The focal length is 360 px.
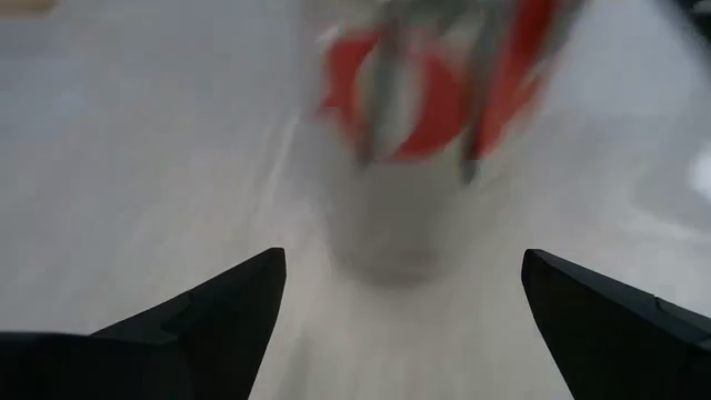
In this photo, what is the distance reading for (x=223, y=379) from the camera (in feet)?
0.236

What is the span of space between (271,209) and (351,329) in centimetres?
6.4

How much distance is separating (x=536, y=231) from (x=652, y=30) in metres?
0.201

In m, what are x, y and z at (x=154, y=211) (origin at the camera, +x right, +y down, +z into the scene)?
(-0.091, 0.003, 0.159)

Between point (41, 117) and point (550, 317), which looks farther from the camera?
point (41, 117)

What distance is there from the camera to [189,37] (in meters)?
0.240

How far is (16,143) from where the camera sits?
7.24 inches

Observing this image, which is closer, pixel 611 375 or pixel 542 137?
pixel 611 375

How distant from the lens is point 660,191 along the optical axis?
164 mm

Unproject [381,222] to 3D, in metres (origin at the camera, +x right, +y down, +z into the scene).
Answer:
(0.010, 0.008, 0.155)

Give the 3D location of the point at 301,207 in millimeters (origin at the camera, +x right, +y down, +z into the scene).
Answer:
(-25, 1, 160)

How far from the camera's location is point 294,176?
17.0 cm

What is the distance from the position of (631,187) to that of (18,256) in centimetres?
26.9

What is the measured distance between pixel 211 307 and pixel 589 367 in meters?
0.081

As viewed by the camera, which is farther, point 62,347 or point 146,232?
point 146,232

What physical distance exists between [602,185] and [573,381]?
0.116 metres

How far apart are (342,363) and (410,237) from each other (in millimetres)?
56

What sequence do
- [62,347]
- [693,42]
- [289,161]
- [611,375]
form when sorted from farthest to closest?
[693,42], [289,161], [611,375], [62,347]

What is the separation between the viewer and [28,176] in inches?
6.76

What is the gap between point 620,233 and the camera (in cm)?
15.1

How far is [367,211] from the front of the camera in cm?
15.8

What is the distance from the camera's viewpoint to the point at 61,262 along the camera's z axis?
145 mm

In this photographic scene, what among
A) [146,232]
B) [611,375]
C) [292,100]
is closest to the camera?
[611,375]
